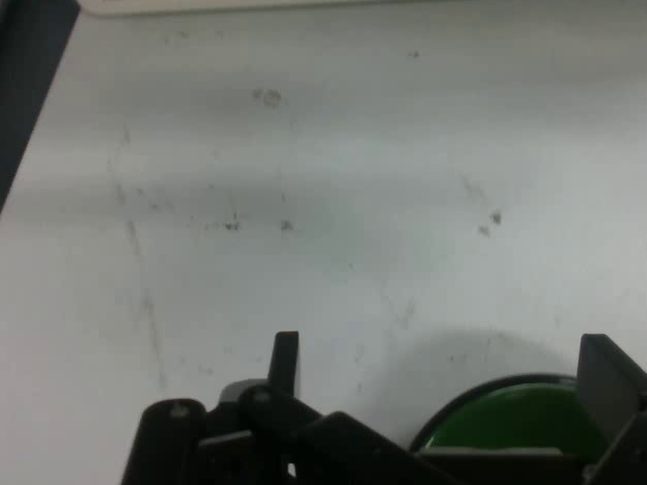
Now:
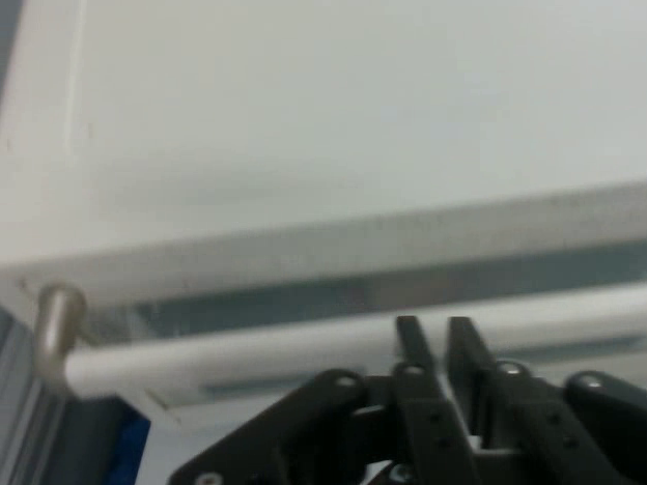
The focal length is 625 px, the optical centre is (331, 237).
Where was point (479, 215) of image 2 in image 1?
out of view
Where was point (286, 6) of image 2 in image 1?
out of view
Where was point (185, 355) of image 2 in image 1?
out of view
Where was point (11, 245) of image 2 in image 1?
out of view
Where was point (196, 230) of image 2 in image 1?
out of view
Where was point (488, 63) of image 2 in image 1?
out of view
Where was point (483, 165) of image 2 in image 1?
out of view
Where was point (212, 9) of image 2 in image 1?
out of view
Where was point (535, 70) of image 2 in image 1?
out of view
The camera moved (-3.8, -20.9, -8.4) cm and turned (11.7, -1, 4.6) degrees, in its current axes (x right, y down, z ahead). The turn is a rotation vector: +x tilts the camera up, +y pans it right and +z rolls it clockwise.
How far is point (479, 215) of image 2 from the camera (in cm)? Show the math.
Same point in image 1: out of view, so can't triangulate
Estimated depth ~ 29.0 cm
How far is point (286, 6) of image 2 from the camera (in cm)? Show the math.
Same point in image 1: out of view, so can't triangulate
Estimated depth ~ 34.8 cm
